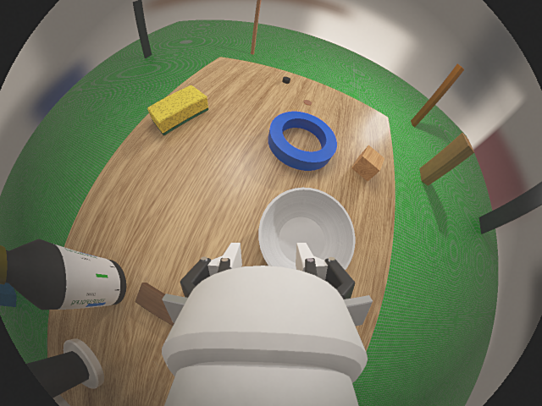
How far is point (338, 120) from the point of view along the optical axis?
13.66 inches

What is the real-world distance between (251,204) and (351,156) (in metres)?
0.21

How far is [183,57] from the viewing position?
69.82 inches

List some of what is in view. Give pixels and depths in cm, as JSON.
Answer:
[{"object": "block", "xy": [152, 302], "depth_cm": 16.3}, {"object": "bowl", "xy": [307, 226], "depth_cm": 24.1}, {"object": "sponge", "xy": [178, 109], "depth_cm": 25.4}]

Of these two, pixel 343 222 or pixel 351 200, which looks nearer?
pixel 343 222

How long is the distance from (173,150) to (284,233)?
0.715 ft

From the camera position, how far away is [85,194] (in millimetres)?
910

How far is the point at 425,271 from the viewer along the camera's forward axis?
1.08 meters

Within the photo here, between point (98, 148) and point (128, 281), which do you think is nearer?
point (128, 281)

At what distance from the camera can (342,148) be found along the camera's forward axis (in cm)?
31.4

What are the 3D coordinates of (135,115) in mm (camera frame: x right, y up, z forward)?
(-1283, 833, 1259)

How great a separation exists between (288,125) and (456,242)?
2.35m

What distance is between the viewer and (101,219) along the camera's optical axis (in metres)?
0.20

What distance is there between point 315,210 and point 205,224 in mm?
148

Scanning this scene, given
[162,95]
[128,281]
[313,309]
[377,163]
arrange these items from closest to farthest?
[313,309] → [128,281] → [377,163] → [162,95]

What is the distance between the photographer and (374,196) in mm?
284

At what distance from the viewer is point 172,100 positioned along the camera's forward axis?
10.34 inches

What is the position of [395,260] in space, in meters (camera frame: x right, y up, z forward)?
(0.913, -0.421, 1.082)
